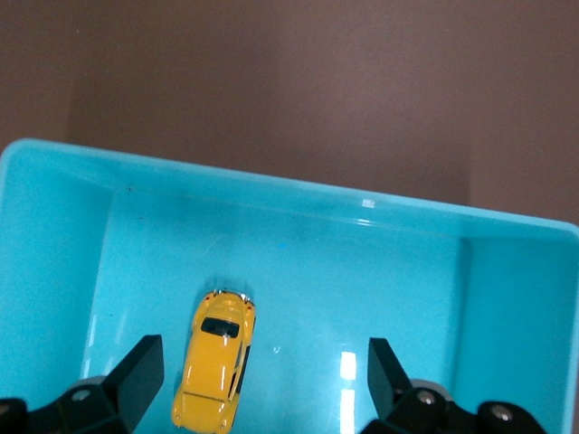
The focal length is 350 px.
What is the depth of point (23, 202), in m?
0.20
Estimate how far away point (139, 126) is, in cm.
28.9
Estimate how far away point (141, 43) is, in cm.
29.2
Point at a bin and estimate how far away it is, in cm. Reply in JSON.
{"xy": [55, 227], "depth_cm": 22.6}
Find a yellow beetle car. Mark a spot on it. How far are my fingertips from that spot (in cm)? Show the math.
Where the fingertips would meet: pixel (268, 345), depth ≈ 16.4 cm
Yellow beetle car: pixel (216, 360), depth ≈ 24.3 cm
Forward = object depth − fingertip depth = 24.3 − 16.4 = 7.9 cm
Right of the fingertips ≈ -4.1 cm
Down from the fingertips ≈ 3.9 cm
Distance = √(forward² + right² + down²) = √(7.9² + (-4.1)² + 3.9²) = 9.7 cm
